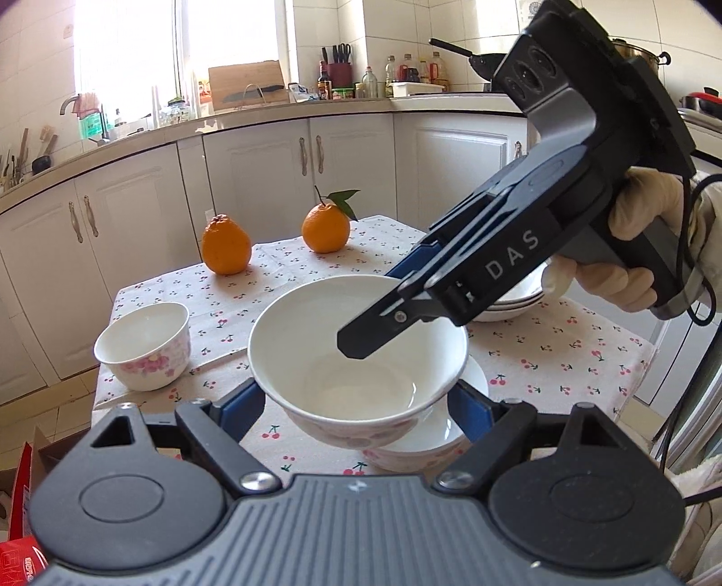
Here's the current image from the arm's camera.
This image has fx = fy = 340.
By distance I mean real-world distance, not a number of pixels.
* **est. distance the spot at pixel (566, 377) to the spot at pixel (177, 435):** 31.5 centimeters
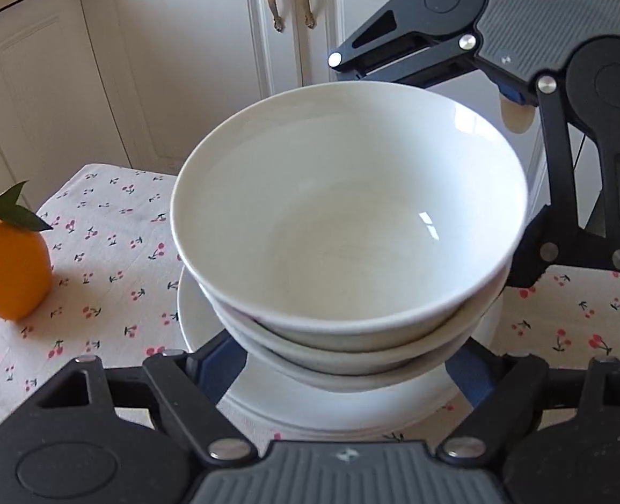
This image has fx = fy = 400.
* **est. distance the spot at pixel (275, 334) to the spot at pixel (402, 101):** 10.2 centimeters
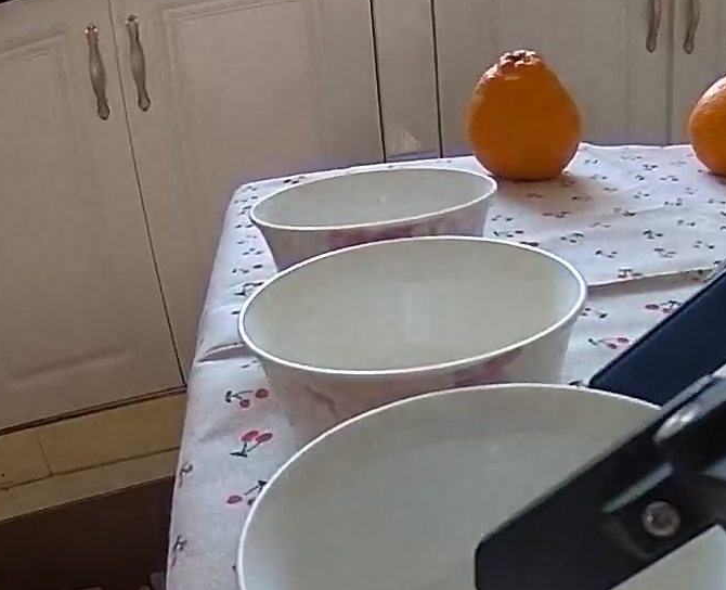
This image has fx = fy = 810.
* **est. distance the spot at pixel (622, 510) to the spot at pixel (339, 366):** 18.8 centimeters
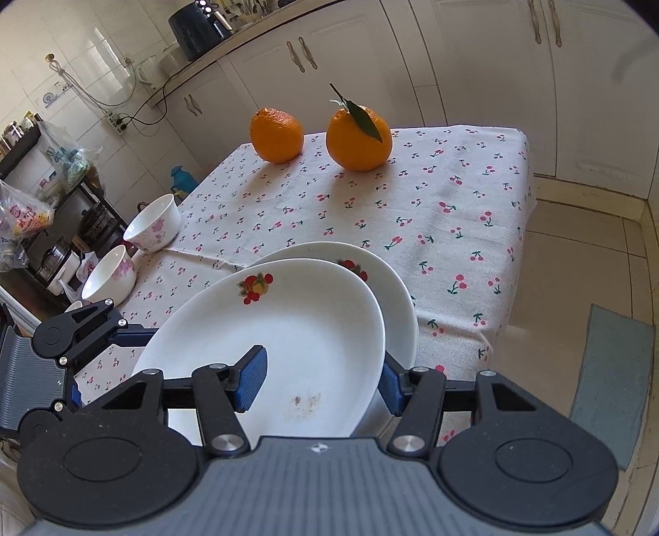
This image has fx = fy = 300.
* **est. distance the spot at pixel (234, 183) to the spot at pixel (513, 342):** 73.2 centimeters
